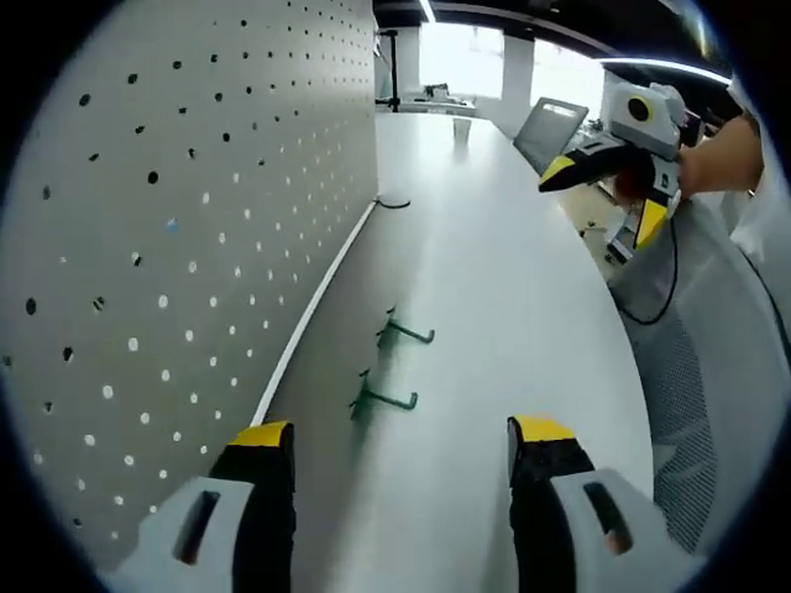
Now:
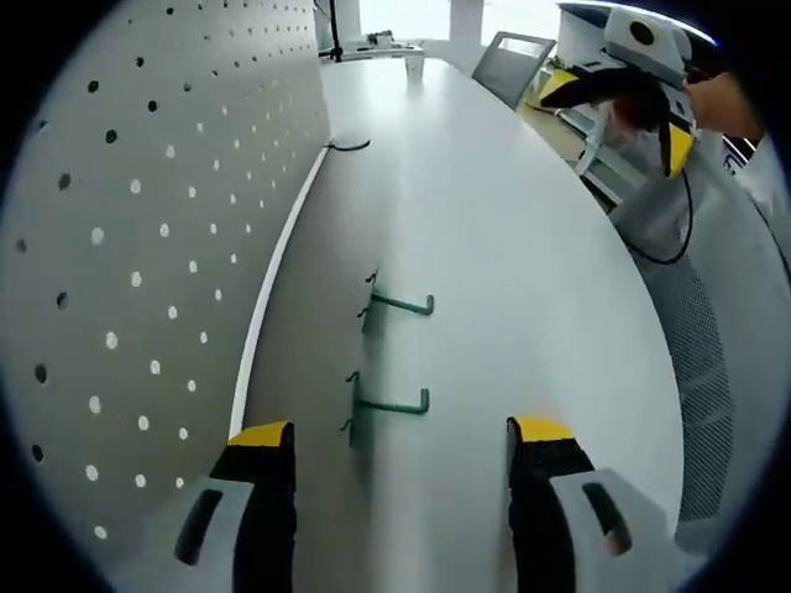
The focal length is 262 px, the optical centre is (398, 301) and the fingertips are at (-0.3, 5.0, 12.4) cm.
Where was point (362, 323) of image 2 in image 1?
[378, 340]
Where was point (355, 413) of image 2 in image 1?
[360, 398]
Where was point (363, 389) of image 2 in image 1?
[370, 384]
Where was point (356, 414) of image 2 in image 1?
[361, 399]
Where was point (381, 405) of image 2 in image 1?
[380, 397]
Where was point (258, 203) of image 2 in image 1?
[299, 235]
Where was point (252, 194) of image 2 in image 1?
[296, 227]
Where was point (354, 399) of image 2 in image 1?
[362, 389]
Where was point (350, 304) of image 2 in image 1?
[372, 326]
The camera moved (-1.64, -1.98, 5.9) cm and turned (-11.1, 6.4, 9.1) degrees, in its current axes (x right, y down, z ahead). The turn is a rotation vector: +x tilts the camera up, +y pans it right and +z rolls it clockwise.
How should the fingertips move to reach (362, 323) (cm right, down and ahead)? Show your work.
Same point in image 1: (378, 340)
Lens distortion: small
Corrected for the turn = (378, 340) rotated by (11.1, -6.4, -9.1) degrees = (351, 294)
Shift in y = 294 - 323 = -29 px
Pixels from centre = 294 - 301 = -7 px
Depth = (focal length · move down - pixels from centre · move ahead) / shift = (262 · (-1.98) - (-7) · 5.9) / (-29) = (-518.76 - (-41.3)) / (-29) = -477.46 / (-29) = 16.5 cm
Right of the camera = (x - centre x) · depth / focal length = (362 - 398) · 16.5 / 262 = -2.3 cm
Down from the camera = (y - centre y) · depth / focal length = (323 - 301) · 16.5 / 262 = 1.4 cm
Offset = (right, down, depth) - fingertips = (-2.3, 1.4, 16.5) - (-0.3, 5.0, 12.4) = (-2.0, -3.6, 4.1) cm
Would the fingertips close on that exact spot? no
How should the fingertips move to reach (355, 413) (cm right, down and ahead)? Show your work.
Same point in image 1: (360, 398)
Lens distortion: small
Corrected for the turn = (360, 398) rotated by (11.1, -6.4, -9.1) degrees = (344, 352)
Shift in y = 352 - 413 = -61 px
Pixels from centre = 352 - 301 = 51 px
Depth = (focal length · move down - pixels from centre · move ahead) / shift = (262 · (-1.98) - 51 · 5.9) / (-61) = (-518.76 - 300.9) / (-61) = -819.66 / (-61) = 13.4 cm
Right of the camera ≈ -2.4 cm
Down from the camera ≈ 6.1 cm
Offset = (right, down, depth) - fingertips = (-2.4, 6.1, 13.4) - (-0.3, 5.0, 12.4) = (-2.1, 1.1, 1.0) cm
Would the fingertips close on that exact spot? maybe
